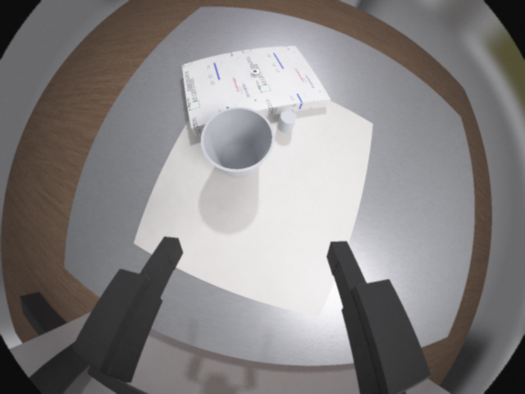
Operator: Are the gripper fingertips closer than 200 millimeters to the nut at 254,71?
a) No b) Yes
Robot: a
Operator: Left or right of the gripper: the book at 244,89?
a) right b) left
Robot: b
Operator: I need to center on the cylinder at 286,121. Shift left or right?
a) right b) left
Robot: a
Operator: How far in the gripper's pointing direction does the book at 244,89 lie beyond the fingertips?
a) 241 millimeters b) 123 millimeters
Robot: a
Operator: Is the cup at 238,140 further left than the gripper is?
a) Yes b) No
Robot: a
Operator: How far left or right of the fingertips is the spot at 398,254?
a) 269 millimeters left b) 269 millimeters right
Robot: b
